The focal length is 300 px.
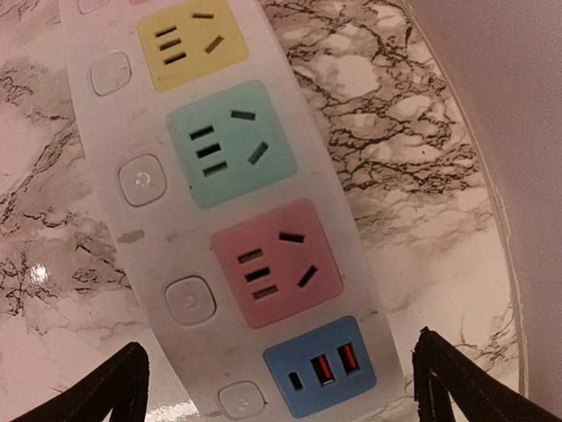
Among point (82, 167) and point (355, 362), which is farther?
point (82, 167)

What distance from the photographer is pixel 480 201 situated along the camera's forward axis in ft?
0.433

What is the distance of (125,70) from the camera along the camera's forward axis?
9.1 cm

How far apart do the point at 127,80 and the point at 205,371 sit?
10.4 cm

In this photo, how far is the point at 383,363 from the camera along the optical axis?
0.317 ft

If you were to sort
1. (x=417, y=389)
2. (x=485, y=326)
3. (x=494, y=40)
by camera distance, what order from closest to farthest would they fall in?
(x=417, y=389) → (x=494, y=40) → (x=485, y=326)

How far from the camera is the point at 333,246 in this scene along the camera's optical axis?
95 mm

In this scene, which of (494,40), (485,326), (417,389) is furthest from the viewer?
(485,326)

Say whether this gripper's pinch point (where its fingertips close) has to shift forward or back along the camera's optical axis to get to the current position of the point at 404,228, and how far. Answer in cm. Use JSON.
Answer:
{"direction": "forward", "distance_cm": 3.5}

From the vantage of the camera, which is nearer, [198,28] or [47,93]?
[198,28]

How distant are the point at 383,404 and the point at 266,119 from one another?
0.376 feet

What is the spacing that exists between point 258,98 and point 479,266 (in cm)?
13.6

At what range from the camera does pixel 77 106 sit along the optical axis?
90 millimetres

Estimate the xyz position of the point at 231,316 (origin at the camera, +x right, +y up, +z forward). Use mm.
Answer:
(-14, -34, 93)

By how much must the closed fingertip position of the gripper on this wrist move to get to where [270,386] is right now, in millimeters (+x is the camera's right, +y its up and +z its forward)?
(-2, -10, 0)

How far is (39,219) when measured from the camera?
116 mm

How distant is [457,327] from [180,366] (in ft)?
0.443

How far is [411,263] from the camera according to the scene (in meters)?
0.129

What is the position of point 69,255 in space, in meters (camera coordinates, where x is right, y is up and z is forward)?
(-0.094, -0.021, 0.117)

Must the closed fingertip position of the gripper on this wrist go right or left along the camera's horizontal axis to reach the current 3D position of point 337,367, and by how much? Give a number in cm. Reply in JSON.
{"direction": "right", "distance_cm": 2.1}

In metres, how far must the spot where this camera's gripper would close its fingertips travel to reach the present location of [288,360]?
0.004

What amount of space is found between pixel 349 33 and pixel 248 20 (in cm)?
5.9

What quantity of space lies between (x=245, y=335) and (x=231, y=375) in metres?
0.017

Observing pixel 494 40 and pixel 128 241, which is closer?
pixel 128 241

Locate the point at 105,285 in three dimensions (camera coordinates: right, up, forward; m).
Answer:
(-0.075, -0.034, 0.119)

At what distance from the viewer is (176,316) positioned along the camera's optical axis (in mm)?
93

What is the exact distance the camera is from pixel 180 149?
0.092 meters
